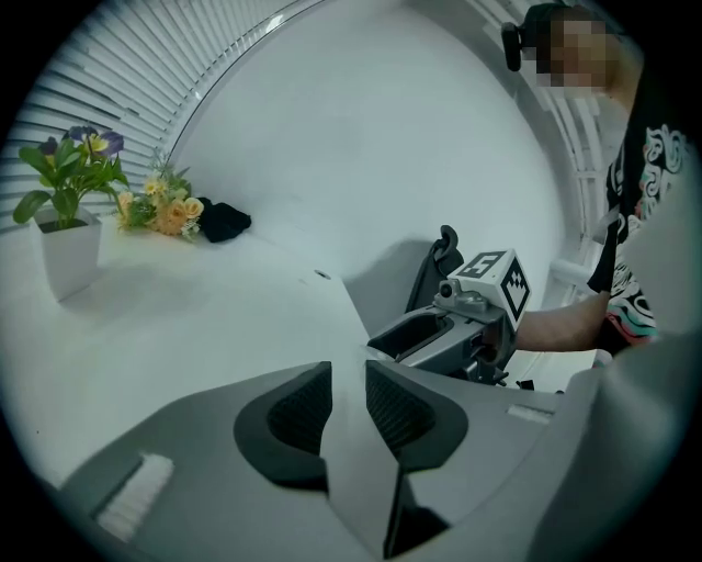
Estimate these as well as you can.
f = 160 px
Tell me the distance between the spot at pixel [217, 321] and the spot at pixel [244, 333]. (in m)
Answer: ~0.034 meters.
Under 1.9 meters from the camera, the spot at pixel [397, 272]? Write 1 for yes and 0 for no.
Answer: 1
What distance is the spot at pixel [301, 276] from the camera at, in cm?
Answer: ~46.0 centimeters.
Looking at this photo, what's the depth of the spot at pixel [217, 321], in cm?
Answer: ~15.7 centimeters.
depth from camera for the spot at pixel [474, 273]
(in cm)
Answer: ~16.4 centimeters.
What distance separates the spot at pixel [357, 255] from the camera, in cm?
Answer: ~70.6 centimeters.
